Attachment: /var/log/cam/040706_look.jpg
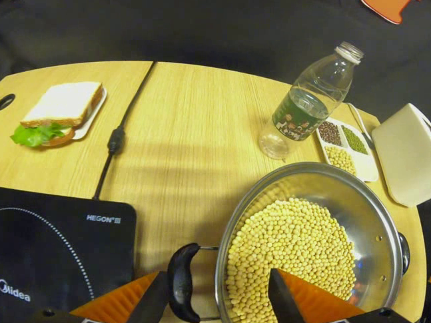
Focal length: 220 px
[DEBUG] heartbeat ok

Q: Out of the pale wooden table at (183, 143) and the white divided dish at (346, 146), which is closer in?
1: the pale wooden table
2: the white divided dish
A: 1: the pale wooden table
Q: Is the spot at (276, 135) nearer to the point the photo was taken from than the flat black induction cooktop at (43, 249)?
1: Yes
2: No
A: 2: No
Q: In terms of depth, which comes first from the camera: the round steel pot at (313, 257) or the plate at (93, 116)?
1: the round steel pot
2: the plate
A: 1: the round steel pot
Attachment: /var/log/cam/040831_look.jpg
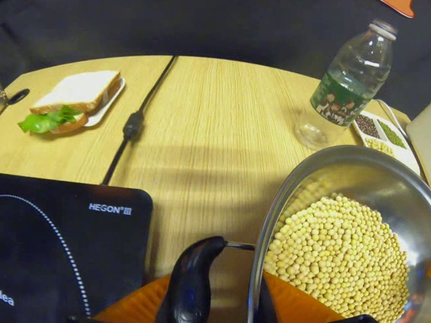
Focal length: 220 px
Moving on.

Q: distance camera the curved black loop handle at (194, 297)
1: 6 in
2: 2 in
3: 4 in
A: 3: 4 in
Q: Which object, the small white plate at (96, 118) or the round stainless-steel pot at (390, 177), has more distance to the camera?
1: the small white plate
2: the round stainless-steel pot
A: 1: the small white plate
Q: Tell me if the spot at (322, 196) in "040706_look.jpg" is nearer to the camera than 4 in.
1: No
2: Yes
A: 1: No
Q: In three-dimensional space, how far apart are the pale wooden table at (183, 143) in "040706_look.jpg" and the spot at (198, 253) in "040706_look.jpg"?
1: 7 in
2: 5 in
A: 1: 7 in
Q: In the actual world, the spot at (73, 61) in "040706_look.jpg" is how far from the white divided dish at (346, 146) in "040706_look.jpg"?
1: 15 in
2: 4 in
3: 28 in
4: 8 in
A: 3: 28 in
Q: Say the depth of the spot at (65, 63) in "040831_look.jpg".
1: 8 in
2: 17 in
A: 2: 17 in
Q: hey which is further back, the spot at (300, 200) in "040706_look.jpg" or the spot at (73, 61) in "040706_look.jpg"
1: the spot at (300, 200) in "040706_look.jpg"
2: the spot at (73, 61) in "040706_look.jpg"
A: 2: the spot at (73, 61) in "040706_look.jpg"
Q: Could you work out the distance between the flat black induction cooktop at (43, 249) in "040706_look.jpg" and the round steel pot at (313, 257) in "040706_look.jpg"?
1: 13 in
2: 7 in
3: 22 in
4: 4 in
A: 1: 13 in
